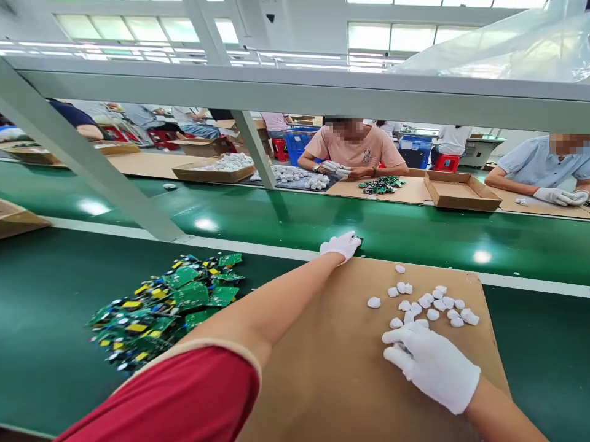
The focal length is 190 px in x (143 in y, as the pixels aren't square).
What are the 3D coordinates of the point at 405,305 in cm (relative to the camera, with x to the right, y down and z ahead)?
(19.4, 21.8, 31.7)

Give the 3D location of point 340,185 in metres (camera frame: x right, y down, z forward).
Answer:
(0.202, -0.227, 0.930)

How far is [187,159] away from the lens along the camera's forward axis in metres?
1.486

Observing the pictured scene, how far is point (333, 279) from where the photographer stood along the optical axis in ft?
1.433

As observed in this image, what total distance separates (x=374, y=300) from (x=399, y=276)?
93 mm

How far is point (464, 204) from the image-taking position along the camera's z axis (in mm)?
545

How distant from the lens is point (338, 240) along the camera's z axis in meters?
0.523

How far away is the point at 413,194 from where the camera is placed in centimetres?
73.5

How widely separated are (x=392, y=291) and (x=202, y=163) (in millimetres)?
1309

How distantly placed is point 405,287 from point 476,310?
6.05 inches

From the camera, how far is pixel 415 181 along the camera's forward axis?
88.5cm

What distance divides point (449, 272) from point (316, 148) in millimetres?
1124

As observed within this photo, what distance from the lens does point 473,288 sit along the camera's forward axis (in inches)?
11.89

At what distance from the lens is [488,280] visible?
11.84 inches

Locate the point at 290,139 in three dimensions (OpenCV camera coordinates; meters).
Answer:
(-0.062, -1.777, 3.532)

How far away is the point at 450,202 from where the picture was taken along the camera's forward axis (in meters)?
0.567
